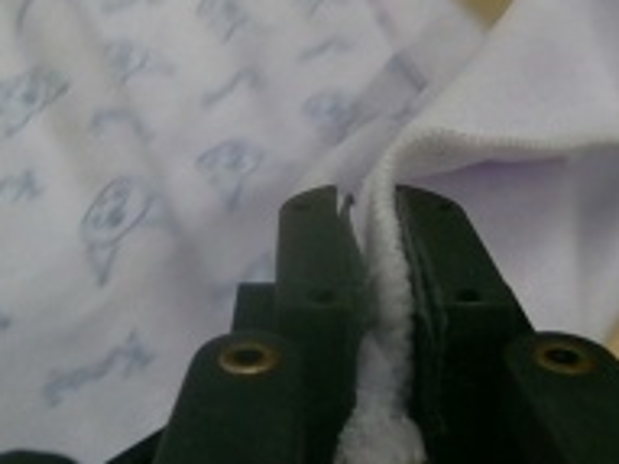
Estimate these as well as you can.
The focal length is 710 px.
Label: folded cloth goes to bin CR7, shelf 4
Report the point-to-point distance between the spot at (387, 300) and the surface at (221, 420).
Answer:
3.5 cm
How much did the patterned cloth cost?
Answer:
I can't tell its price from the photo.
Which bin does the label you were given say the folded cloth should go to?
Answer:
Bin CR7
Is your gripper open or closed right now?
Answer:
It's nearly closed, with white fabric between its jaws.
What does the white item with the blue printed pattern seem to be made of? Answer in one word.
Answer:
Fabric
